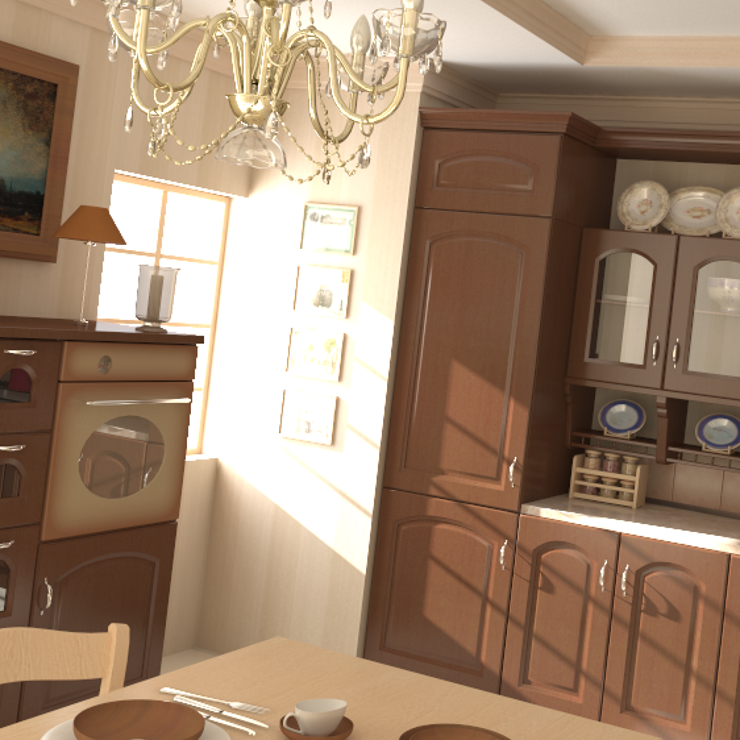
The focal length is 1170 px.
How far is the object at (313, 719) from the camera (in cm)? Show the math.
Edges: (287, 715), (343, 715)
Real size ≈ 9.7 cm
Size in pixels = 343 - 287 = 56 px
Depth = focal length × real size / size in pixels = 1170 × 9.7 / 56 = 202.7 cm
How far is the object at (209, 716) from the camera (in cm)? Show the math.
Edges: (173, 698), (255, 732)
Real size ≈ 15.6 cm
Size in pixels = √((255 - 173)² + (732 - 698)²) = 89 px
Depth = focal length × real size / size in pixels = 1170 × 15.6 / 89 = 205.1 cm
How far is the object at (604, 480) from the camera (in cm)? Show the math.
Edges: (571, 473), (647, 483)
Real size ≈ 30.7 cm
Size in pixels = √((647 - 571)² + (483 - 473)²) = 77 px
Depth = focal length × real size / size in pixels = 1170 × 30.7 / 77 = 466.5 cm
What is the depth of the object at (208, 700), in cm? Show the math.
Edges: (159, 690), (269, 711)
Real size ≈ 20.4 cm
Size in pixels = √((269 - 159)² + (711 - 690)²) = 112 px
Depth = focal length × real size / size in pixels = 1170 × 20.4 / 112 = 213.1 cm
